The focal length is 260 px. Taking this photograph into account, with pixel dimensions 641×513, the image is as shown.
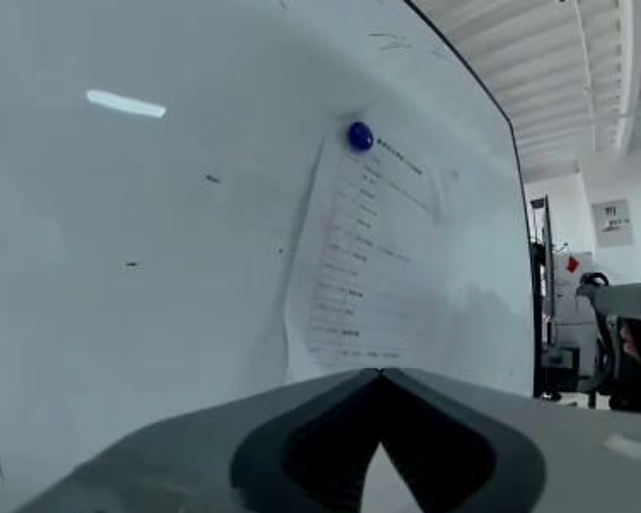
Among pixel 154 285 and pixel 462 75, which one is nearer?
pixel 154 285

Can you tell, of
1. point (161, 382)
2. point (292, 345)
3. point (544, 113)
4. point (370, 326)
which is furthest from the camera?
point (544, 113)

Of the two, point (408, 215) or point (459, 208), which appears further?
point (459, 208)

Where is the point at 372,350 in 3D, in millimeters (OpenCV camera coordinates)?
(46, 87, 229)

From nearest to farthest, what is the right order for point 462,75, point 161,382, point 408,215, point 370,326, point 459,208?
point 161,382 → point 370,326 → point 408,215 → point 459,208 → point 462,75

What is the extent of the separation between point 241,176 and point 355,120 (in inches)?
5.56

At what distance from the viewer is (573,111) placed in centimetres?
144.5

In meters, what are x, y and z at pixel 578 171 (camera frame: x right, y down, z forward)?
(3.049, -0.989, 2.038)

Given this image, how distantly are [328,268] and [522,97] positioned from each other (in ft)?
8.446

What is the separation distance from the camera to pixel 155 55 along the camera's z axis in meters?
0.139

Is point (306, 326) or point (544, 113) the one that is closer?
point (306, 326)

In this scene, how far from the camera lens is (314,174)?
0.684ft

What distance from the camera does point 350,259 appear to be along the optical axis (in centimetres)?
22.3

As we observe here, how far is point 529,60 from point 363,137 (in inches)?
87.44

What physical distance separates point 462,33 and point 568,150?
1.969 metres

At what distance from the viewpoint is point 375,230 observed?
0.801ft

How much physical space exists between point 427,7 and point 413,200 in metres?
1.829

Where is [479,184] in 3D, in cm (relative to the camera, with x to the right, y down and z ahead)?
(29.7, -13.4, 41.2)

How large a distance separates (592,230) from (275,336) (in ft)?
11.391

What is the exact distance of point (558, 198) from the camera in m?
2.208

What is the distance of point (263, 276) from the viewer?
17.9 cm

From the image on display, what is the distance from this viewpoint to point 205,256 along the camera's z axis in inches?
6.26

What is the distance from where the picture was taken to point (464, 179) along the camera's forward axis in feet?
1.232
